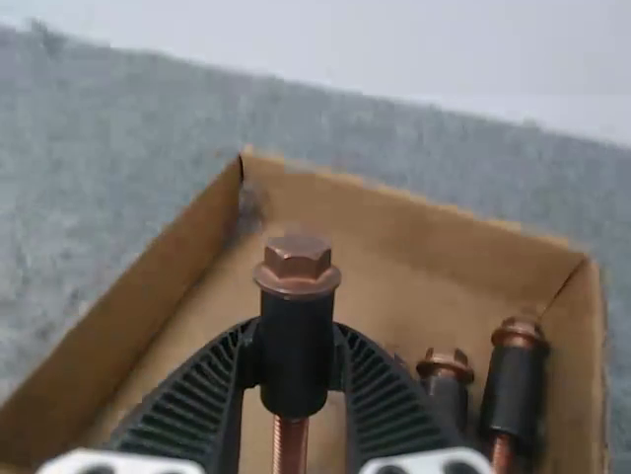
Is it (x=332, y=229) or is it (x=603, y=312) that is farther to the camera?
(x=332, y=229)

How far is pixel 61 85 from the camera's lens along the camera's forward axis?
1.078 ft

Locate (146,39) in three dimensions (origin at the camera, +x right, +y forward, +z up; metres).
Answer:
(-0.137, 0.342, 0.152)

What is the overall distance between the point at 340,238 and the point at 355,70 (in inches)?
5.77

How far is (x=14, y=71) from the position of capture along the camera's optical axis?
0.344m

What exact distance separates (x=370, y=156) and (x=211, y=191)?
0.381 feet

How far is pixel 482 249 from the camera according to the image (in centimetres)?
18.6

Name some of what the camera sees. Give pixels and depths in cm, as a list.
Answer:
- cardboard box (168,297): 18.7 cm

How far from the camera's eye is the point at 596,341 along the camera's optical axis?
0.469 ft

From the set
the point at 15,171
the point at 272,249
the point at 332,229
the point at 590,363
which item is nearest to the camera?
the point at 272,249

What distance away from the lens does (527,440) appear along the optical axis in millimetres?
145

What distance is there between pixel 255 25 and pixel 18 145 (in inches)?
6.71

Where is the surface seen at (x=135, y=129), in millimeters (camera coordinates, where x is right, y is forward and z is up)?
(-123, 290, 70)

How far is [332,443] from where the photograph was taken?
6.27 inches

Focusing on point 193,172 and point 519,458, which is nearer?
point 519,458

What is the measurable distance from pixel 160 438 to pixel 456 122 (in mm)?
277

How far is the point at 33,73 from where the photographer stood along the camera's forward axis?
342 millimetres

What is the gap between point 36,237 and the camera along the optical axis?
8.80 inches
